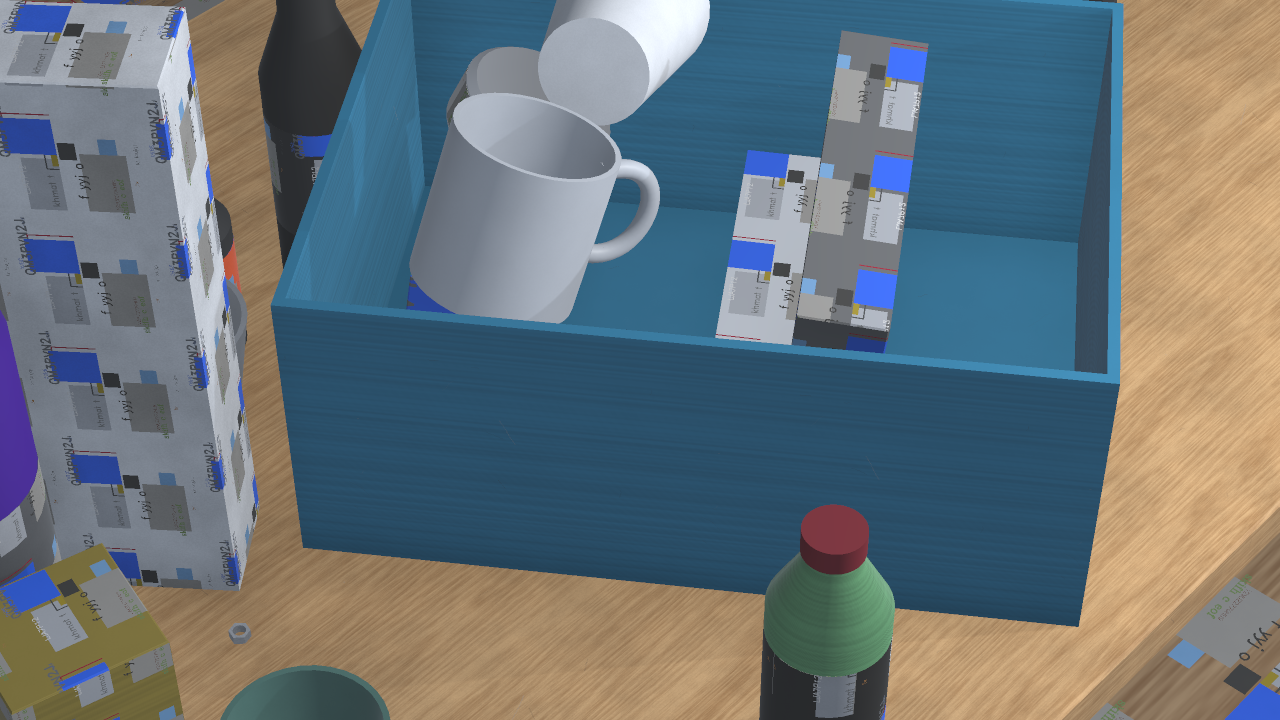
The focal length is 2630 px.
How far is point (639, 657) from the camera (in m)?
1.31
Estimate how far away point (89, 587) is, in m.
1.17
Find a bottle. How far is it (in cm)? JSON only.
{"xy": [827, 626], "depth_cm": 116.1}
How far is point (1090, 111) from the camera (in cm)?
146.7
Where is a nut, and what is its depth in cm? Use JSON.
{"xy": [237, 629], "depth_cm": 132.0}
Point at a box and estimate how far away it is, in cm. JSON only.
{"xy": [861, 195], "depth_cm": 129.2}
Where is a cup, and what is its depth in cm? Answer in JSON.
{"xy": [616, 52], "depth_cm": 134.5}
